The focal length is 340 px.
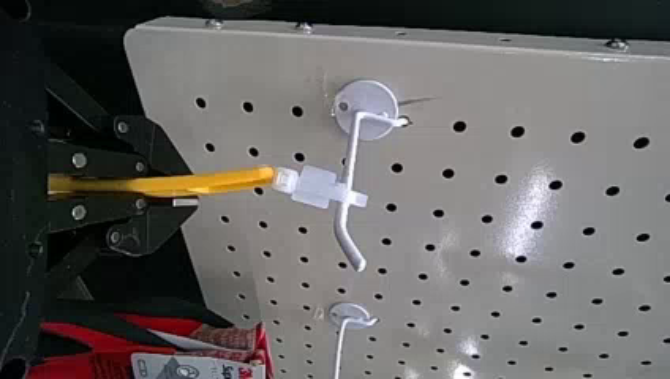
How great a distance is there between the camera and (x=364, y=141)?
0.630ft

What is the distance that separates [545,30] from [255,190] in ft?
0.60

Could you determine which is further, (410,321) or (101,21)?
(410,321)

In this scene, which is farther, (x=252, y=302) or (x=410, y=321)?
(x=252, y=302)

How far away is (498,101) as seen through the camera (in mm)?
167

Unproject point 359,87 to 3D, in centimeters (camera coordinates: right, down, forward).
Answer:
(1.2, -5.1, 17.2)

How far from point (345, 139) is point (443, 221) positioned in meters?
0.08

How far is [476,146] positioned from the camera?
0.18 metres

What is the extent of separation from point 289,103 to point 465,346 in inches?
9.42

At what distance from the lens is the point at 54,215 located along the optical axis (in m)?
0.09

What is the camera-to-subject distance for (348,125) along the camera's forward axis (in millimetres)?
184

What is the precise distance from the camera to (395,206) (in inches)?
8.36

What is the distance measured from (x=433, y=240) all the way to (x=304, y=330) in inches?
6.17

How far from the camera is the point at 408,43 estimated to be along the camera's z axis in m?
0.16

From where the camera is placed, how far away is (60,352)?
0.23 metres

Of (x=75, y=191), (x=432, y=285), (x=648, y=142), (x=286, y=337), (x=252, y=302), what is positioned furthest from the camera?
(x=286, y=337)

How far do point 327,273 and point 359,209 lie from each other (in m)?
0.07

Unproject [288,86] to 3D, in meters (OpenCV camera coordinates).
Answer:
(-0.025, -0.054, 0.181)

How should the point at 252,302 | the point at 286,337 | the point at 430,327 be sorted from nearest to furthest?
the point at 430,327
the point at 252,302
the point at 286,337

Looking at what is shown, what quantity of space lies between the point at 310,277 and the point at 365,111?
144mm

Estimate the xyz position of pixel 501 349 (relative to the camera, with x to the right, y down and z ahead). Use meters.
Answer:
(0.134, 0.131, 0.273)

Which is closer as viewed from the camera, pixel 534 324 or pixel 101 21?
pixel 101 21

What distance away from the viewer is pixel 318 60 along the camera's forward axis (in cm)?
17.1
